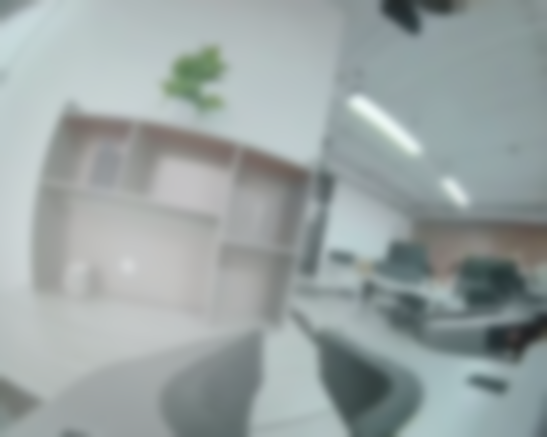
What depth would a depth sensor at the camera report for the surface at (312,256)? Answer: 3.64 m
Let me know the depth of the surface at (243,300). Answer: 0.60 m
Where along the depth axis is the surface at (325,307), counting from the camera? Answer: 2.62 m
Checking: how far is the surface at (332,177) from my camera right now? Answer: 3.75 m
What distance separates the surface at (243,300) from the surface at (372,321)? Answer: 2.64 m
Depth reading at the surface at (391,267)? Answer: 1.99 m
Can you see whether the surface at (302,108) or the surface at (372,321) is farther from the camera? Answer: The surface at (372,321)
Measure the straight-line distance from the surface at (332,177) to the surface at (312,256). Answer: 1.81 m
